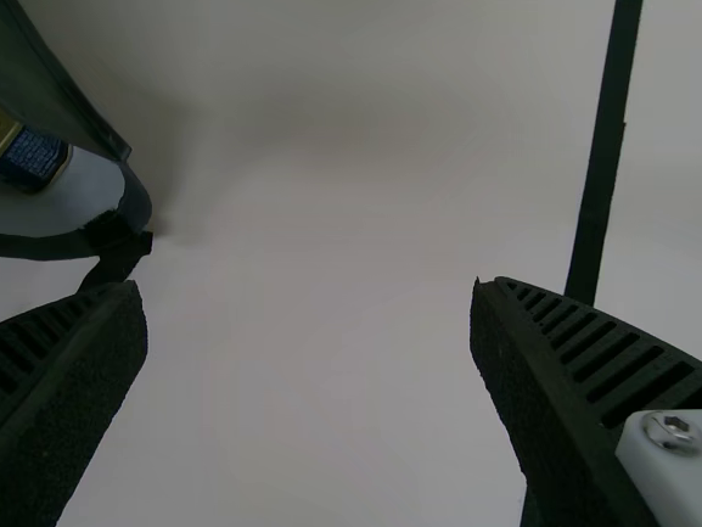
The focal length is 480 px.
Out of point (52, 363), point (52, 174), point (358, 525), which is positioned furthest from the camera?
point (52, 174)

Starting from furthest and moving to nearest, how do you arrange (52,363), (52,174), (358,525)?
(52,174) → (358,525) → (52,363)

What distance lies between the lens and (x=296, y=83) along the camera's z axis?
0.348 metres

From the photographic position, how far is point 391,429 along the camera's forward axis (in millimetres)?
299

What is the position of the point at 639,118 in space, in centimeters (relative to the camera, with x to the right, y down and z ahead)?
(19.5, -9.8, 32.3)

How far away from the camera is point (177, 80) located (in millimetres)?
357

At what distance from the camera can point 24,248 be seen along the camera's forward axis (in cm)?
27.6

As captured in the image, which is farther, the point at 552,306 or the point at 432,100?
the point at 432,100

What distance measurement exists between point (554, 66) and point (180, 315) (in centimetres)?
31.1

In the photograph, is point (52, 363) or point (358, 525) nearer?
point (52, 363)

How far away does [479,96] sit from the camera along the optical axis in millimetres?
334

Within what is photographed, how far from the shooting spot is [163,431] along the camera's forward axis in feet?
1.018

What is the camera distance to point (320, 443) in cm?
30.1

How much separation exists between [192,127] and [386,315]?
0.197m

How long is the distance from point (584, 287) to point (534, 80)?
5.78 inches

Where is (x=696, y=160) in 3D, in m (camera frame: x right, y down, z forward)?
(0.228, -0.068, 0.315)

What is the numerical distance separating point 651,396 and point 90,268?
349mm

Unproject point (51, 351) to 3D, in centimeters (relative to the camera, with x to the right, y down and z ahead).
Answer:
(-5.4, 1.6, 8.4)

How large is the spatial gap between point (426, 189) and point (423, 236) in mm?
33

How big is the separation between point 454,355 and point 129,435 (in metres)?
0.219

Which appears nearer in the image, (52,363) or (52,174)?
(52,363)

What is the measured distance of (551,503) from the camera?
75 millimetres

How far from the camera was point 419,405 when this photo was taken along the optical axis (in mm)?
301
